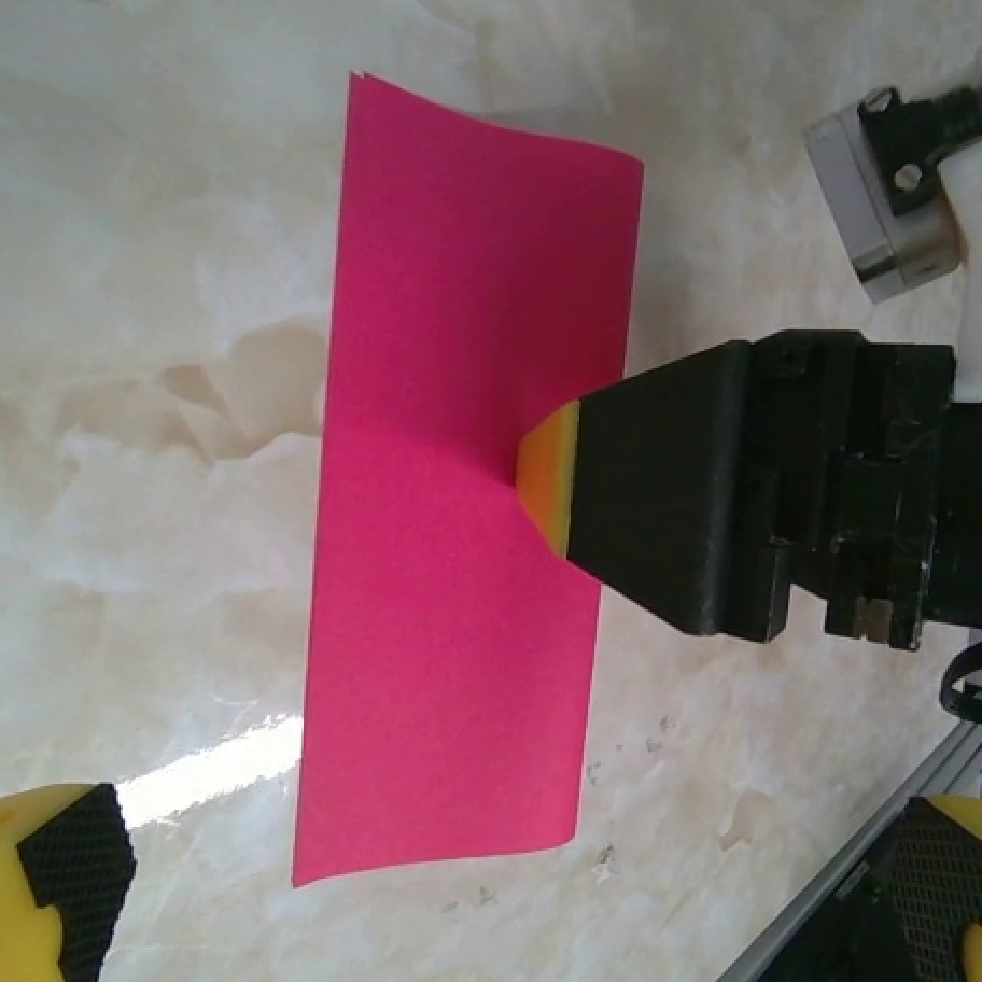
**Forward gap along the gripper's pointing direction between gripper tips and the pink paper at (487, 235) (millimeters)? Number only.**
165

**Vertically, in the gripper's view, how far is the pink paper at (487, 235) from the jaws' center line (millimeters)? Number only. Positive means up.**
42

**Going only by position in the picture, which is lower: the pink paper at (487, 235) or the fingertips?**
the fingertips

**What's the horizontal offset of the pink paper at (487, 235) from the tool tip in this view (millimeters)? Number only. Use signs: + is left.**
7

